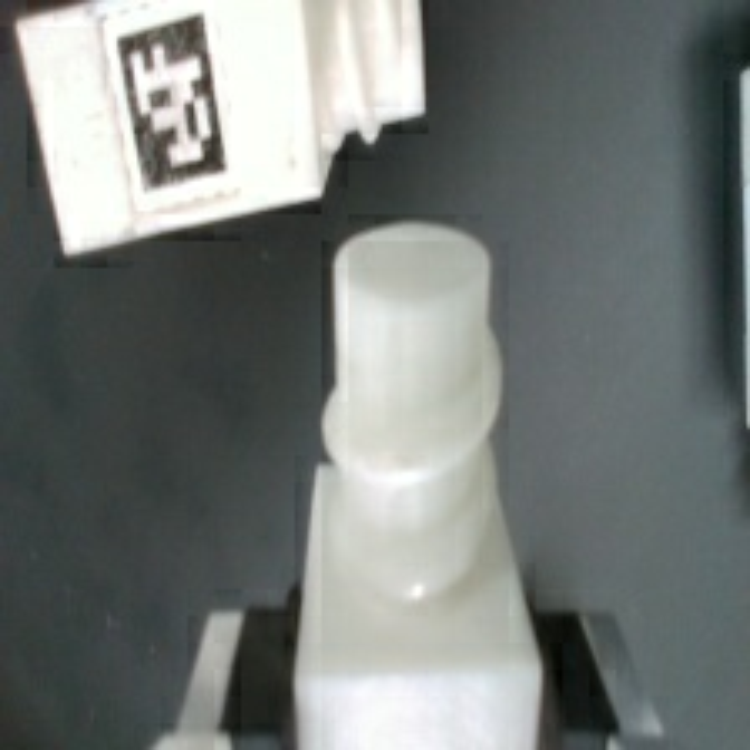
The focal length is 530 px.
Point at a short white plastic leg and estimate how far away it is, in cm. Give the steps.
Location: (155, 115)
Edges: (43, 137), (419, 56)
Span in the image = sqrt((419 - 43)^2 + (137 - 56)^2) = 385 px
Actual span ≈ 8.6 cm
Depth = focal length * actual span / span in the image = 530 * 8.6 / 385 = 11.8 cm
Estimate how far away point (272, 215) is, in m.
0.16
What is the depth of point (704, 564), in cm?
18.0
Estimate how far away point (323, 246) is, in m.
0.16
